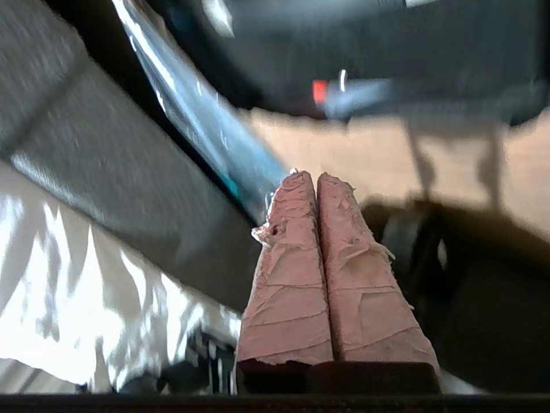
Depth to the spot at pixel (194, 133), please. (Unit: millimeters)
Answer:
781 millimeters
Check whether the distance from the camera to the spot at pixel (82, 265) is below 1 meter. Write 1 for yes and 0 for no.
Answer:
1
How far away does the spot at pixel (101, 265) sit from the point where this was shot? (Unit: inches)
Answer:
27.4 inches
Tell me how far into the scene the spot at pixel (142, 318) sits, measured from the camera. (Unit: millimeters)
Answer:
766 millimeters
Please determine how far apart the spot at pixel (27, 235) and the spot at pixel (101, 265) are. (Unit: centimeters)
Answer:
13.4 centimeters
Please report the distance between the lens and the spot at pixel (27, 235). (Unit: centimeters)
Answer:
61.6 centimeters
